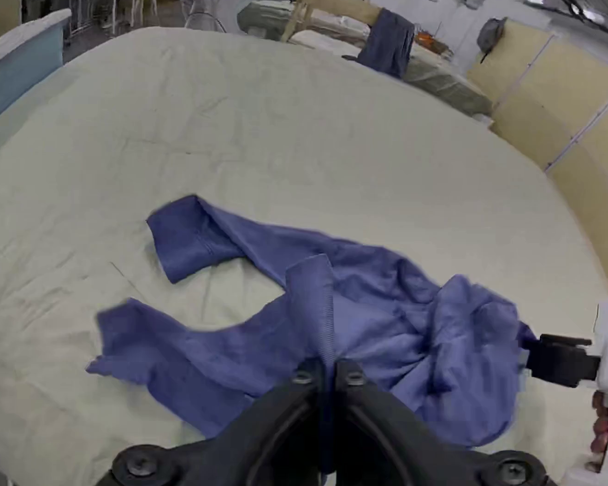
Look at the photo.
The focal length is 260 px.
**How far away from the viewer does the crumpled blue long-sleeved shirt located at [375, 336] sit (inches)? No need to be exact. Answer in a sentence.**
From where the picture was taken, the crumpled blue long-sleeved shirt located at [375, 336] is about 9 in away.

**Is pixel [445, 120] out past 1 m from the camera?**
nope

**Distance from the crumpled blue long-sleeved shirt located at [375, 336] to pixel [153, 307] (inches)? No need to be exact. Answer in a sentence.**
A string stretched from pixel [153, 307] to the crumpled blue long-sleeved shirt located at [375, 336] would measure 8 in.

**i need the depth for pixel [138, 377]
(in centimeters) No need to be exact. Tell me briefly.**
Measured from the camera, pixel [138, 377] is 17 cm away.

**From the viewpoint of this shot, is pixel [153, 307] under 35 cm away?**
yep

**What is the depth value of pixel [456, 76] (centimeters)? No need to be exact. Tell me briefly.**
Pixel [456, 76] has a depth from the camera of 152 cm.

